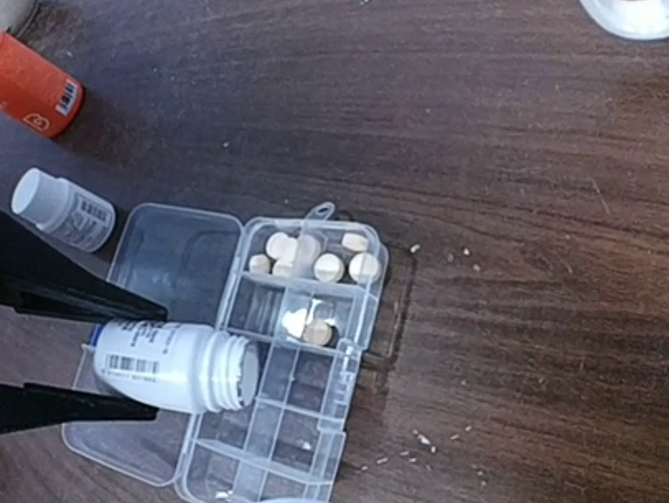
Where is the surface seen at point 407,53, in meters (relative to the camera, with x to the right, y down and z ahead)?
(0.037, -0.096, 0.261)

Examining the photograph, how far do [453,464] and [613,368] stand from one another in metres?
0.065

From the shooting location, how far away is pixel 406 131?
0.807ft

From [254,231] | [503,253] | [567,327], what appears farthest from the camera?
[254,231]

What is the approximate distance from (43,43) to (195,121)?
0.307m

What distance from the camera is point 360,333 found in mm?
215

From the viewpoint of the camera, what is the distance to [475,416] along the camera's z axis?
0.625 ft

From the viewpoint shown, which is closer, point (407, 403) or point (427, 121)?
point (407, 403)

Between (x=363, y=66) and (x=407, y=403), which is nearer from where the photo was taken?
(x=407, y=403)

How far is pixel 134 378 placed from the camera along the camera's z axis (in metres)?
0.183

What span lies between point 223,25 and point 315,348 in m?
0.230

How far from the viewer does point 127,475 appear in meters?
0.253

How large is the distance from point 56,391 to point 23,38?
0.530 m

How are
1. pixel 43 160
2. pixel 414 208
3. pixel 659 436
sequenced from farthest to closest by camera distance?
pixel 43 160 > pixel 414 208 > pixel 659 436

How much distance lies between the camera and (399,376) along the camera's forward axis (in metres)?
0.209

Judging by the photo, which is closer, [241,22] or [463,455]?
[463,455]

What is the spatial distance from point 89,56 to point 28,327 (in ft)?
0.772

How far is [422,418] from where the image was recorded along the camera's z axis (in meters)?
0.199

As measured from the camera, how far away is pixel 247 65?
0.315 meters

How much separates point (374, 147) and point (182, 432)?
0.525ft

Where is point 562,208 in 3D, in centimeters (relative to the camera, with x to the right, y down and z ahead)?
(8.7, -1.6, 20.0)

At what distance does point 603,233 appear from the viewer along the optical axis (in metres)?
0.190

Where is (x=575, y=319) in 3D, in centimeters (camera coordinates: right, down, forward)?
(8.6, 2.4, 18.5)
